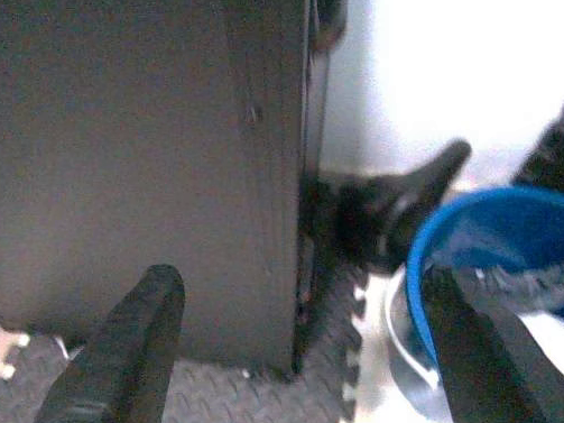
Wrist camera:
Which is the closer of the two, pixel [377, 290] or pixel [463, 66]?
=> Pixel [463, 66].
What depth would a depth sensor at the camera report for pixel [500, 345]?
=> 7.7 cm.
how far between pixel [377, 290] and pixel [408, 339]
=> 24.2 cm.
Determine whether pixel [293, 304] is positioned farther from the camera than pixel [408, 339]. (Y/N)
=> N.
